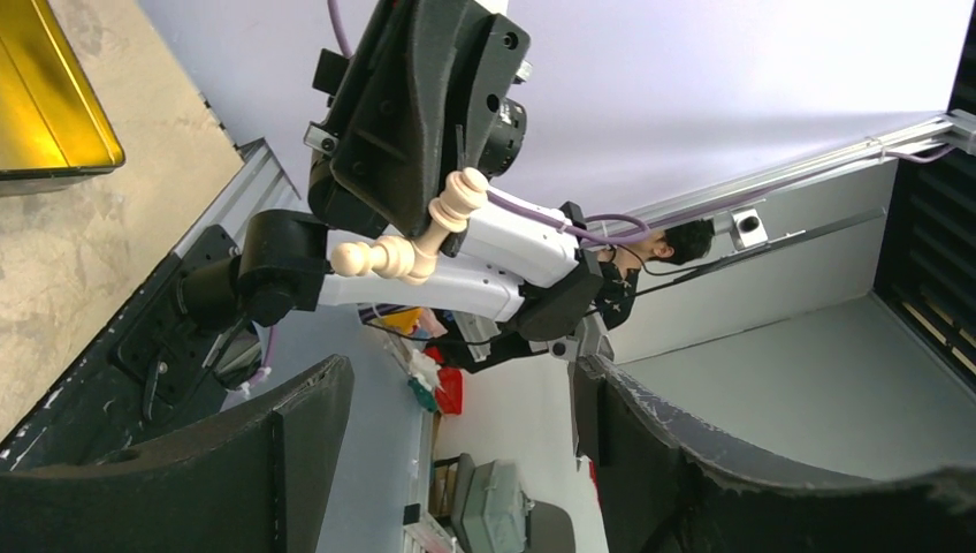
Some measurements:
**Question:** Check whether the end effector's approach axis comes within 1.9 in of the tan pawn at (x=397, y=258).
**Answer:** Yep

